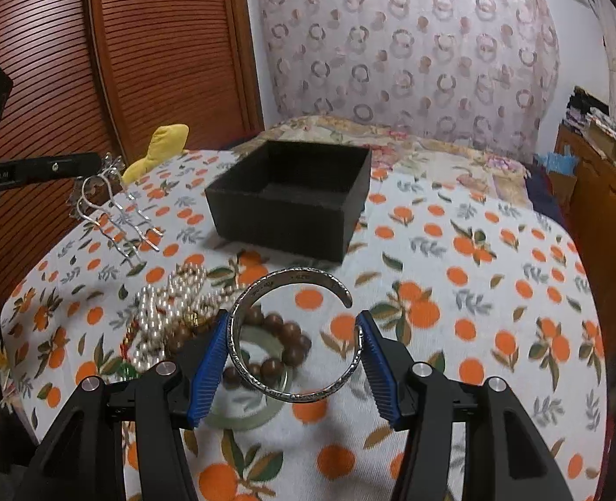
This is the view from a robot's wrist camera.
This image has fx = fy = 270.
**Question:** Is the surface at x=202, y=377 less than 5 centimeters out from the lens? Return a boolean.
**Answer:** False

**Question:** What's the camera depth reading for the surface at x=161, y=183, in centimetres?
**Answer:** 37.9

**Question:** The surface at x=409, y=78 is how far from the camera, in centimetres?
**Answer:** 155.7

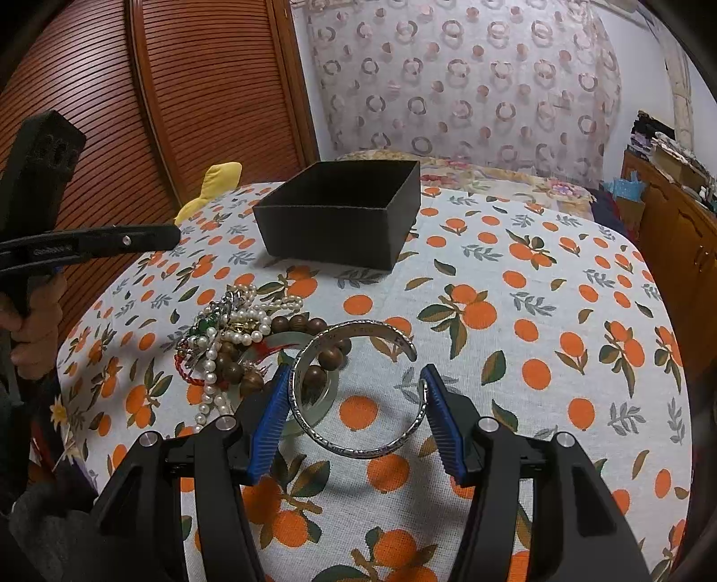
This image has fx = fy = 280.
**Question:** Is the surface at x=206, y=352 less than 20 centimeters out from the lens? Return a boolean.
**Answer:** True

**Question:** What's the camera depth reading for the surface at x=279, y=84, in centimetres?
**Answer:** 95.6

**Question:** The surface at x=362, y=76 is how far from the camera, in centimetres?
**Answer:** 156.2

